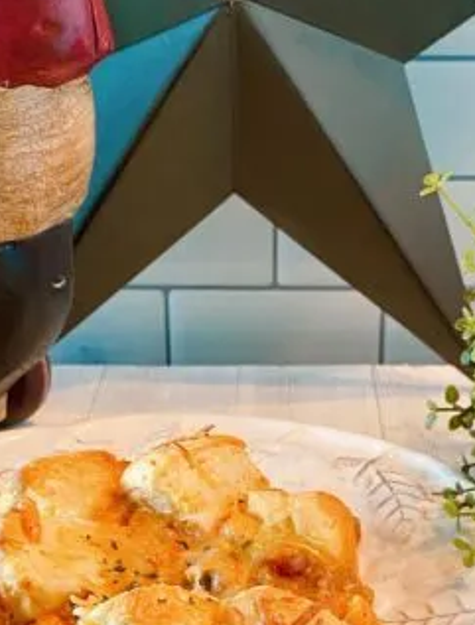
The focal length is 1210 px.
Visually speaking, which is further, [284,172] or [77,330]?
[77,330]

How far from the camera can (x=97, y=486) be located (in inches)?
23.1

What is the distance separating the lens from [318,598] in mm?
555

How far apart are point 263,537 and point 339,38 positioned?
0.42 metres

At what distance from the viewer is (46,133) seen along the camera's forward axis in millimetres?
644

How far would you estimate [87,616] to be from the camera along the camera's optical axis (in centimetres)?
50

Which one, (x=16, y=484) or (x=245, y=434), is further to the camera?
(x=245, y=434)

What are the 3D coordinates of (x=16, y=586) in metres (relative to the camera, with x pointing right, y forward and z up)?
(-0.10, 0.52, -0.12)

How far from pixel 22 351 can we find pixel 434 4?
39 centimetres

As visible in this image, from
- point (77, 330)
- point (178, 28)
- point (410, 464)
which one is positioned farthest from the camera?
point (77, 330)

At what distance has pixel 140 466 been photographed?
58 cm

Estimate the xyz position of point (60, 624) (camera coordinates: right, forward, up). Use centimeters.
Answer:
(-8, 52, -13)

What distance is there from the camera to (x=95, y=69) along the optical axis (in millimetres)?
882

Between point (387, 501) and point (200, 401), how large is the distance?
305 mm

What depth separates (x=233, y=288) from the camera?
104 cm

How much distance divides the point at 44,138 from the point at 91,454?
0.17 m

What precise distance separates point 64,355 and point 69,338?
0.02 meters

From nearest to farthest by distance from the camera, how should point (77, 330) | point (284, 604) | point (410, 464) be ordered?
1. point (284, 604)
2. point (410, 464)
3. point (77, 330)

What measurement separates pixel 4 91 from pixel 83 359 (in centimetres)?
45

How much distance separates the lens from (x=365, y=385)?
0.96m

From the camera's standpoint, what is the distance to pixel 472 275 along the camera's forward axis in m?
1.01

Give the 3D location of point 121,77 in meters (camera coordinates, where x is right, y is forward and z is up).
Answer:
(-0.08, 0.87, 0.17)
